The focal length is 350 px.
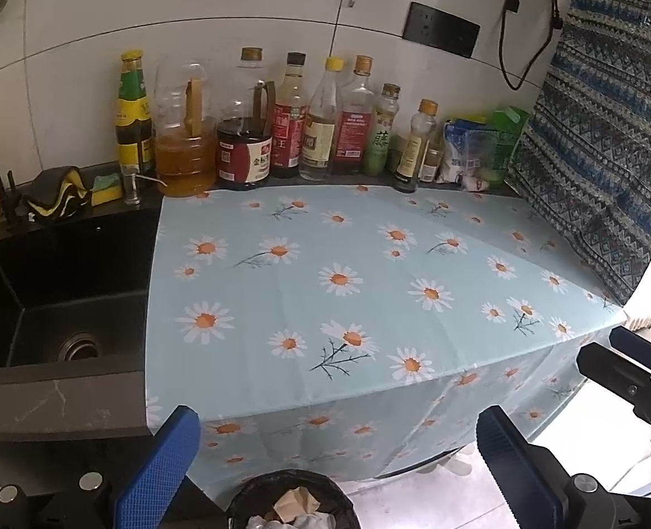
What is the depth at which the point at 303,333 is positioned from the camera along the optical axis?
393mm

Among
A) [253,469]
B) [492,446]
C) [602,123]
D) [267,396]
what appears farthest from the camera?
[602,123]

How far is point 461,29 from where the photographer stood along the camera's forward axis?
22.55 inches

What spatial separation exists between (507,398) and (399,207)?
1.380ft

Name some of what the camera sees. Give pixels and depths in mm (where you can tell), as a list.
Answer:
- patterned cloth (619, 131)
- blue daisy tablecloth (340, 288): 456 mm
- black sink (43, 299): 558 mm

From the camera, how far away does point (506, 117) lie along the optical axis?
70.8 centimetres

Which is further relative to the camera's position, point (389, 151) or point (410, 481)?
point (410, 481)

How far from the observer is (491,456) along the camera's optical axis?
0.089 m

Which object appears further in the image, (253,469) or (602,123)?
(602,123)

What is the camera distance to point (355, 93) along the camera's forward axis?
0.604m

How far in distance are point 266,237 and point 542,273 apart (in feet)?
1.672

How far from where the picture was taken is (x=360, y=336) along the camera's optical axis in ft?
1.316

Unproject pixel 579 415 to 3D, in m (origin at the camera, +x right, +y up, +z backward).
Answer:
(1.266, -0.699, -1.250)

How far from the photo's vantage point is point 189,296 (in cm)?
41.0

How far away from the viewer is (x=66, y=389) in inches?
11.22

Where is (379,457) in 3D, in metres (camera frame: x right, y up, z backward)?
(0.099, -0.353, -0.562)

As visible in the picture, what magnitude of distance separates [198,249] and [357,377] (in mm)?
288

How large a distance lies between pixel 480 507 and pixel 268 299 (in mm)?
1189
